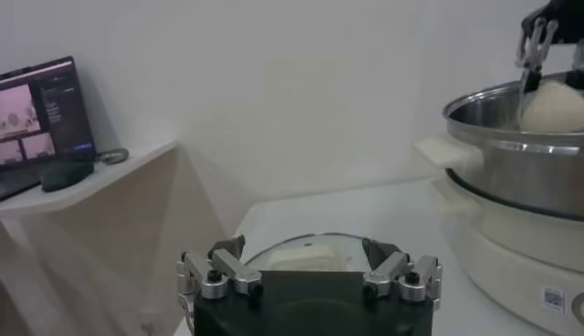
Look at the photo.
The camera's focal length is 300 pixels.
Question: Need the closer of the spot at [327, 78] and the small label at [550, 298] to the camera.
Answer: small label at [550, 298]

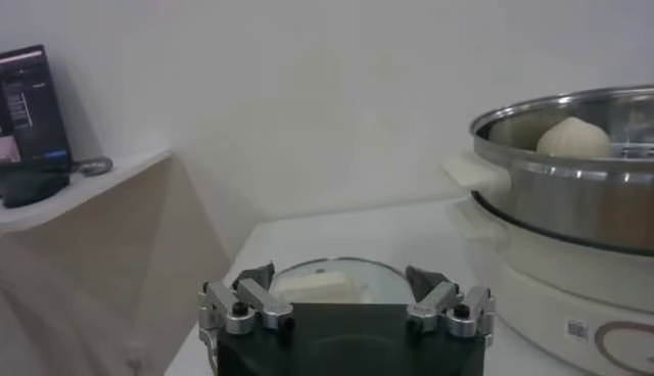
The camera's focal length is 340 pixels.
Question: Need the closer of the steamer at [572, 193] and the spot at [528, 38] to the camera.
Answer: steamer at [572, 193]

